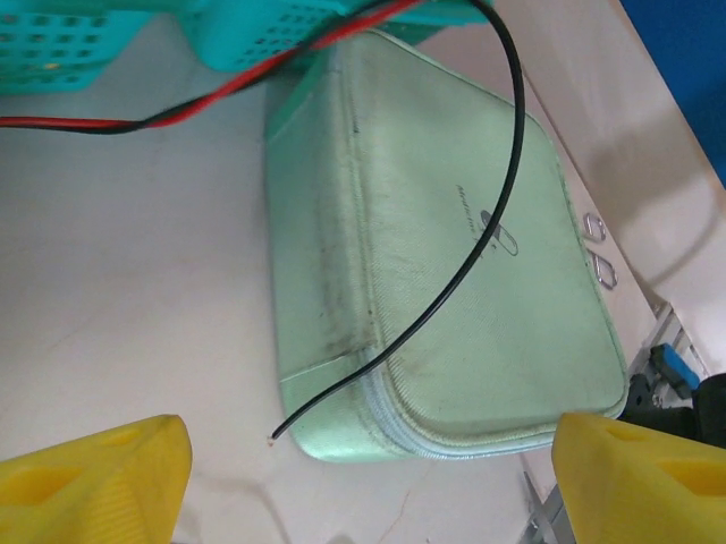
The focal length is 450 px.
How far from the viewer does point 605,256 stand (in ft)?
1.923

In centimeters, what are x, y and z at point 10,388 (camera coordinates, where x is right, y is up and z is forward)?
(-14.7, -4.9, 18.4)

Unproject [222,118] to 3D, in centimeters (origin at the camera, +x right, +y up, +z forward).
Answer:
(-9.4, 10.2, 29.7)

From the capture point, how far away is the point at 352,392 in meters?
0.198

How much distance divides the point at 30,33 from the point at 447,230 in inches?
8.12

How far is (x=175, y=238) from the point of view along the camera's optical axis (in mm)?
249

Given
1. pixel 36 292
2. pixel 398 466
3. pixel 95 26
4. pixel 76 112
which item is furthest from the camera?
pixel 398 466

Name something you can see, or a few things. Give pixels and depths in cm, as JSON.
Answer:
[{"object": "mint-green zipped case", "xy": [454, 374], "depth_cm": 21.5}]

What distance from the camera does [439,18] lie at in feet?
1.018

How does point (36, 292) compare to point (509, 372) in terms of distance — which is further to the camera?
point (509, 372)

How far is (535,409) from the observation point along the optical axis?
0.794 ft

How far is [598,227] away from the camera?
604 millimetres

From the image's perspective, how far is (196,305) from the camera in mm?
243

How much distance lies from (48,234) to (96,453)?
0.180m

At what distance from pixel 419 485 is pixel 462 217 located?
0.175 meters

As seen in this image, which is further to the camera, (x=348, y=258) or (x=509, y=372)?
(x=509, y=372)

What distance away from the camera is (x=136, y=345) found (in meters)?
0.218

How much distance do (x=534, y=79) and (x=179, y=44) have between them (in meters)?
0.593
